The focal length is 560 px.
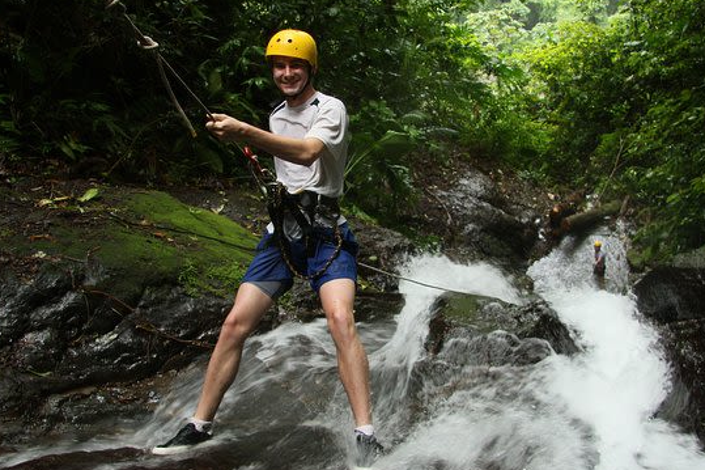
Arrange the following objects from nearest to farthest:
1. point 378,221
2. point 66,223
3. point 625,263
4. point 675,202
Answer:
point 66,223, point 675,202, point 378,221, point 625,263

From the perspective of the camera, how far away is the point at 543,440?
11.7 feet

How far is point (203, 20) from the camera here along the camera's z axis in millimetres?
7225

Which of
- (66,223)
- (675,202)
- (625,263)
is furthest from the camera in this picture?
(625,263)

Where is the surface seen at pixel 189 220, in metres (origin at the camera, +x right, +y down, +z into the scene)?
(-1.65, -0.14, 5.60)

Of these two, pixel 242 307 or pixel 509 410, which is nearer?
pixel 242 307

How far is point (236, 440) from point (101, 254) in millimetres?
2020

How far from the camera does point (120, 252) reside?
15.1 feet

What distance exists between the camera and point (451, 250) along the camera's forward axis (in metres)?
8.84

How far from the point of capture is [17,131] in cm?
562

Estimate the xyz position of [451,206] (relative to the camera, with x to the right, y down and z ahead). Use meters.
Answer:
(1.77, -0.51, 9.87)

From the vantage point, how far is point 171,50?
6.70 meters

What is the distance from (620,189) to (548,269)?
2554mm

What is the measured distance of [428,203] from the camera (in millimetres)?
9645

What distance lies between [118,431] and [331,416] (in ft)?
4.60

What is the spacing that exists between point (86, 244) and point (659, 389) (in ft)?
15.5

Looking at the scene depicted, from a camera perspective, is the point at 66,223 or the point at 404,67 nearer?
the point at 66,223

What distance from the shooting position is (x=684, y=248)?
686cm

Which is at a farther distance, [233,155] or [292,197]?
[233,155]

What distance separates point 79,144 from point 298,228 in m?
3.80

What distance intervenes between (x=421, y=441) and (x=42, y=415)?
8.10 ft

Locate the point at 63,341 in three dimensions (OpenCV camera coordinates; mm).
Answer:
(-2080, 763, 4001)

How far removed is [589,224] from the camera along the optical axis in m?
12.0
